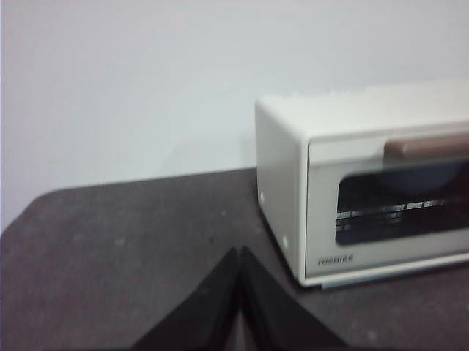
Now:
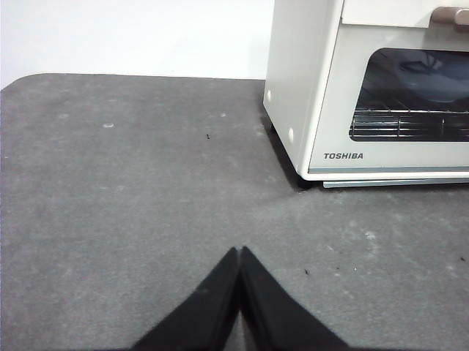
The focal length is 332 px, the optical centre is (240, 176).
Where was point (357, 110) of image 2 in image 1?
[339, 220]
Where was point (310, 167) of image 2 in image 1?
[306, 274]
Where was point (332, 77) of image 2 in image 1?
[311, 202]
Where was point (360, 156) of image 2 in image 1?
[350, 258]
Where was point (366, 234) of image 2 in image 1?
[368, 335]
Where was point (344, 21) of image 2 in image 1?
[311, 161]
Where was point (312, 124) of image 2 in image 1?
[301, 239]
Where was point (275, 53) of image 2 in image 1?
[262, 163]
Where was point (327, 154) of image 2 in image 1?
[320, 260]
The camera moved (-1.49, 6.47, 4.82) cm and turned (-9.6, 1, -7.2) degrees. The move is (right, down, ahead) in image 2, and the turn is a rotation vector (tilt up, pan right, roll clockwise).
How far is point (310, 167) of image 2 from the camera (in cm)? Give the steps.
Match in image 1: (306, 274)
Lens distortion: small
Corrected for the turn = (306, 274) rotated by (9.6, -1, 7.2) degrees = (289, 223)
Parallax in y = 223 − 167 = 56 px
Pixels from centre = 223 − 176 = 47 px
Depth = (focal length × move down − pixels from centre × move ahead) ÷ parallax = (332 × 6.47 − 47 × 4.82) ÷ 56 = (2148.04 − 226.54) ÷ 56 = 1921.5 ÷ 56 = 34.3 cm
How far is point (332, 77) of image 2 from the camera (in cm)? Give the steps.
Match in image 1: (311, 202)
Lens distortion: small
Corrected for the turn = (311, 202) rotated by (9.6, -1, 7.2) degrees = (305, 155)
Parallax in y = 155 − 77 = 78 px
Pixels from centre = 155 − 176 = -21 px
Depth = (focal length × move down − pixels from centre × move ahead) ÷ parallax = (332 × 6.47 − (-21) × 4.82) ÷ 78 = (2148.04 − (-101.22)) ÷ 78 = 2249.26 ÷ 78 = 28.8 cm
